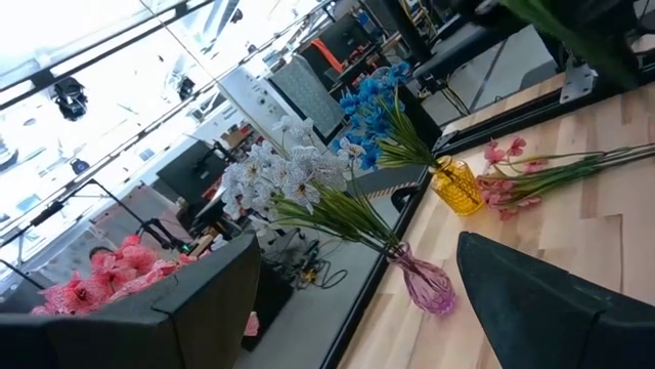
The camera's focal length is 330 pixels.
**Question:** Sanity check: how long is the yellow vase really?
**Answer:** around 10.2 centimeters

**Question:** 2.8 centimeters: is the yellow vase wider than that?
**Answer:** yes

